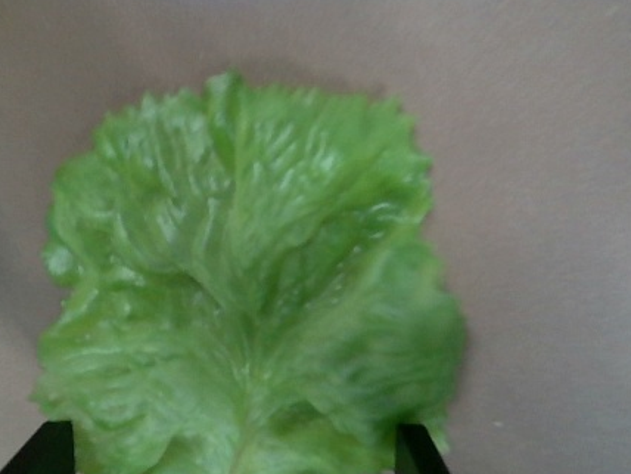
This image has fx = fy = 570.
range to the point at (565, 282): 14.5 cm
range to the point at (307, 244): 14.2 cm
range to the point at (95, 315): 15.4 cm
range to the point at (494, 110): 13.9 cm
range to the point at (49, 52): 15.3 cm
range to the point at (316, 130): 13.6 cm
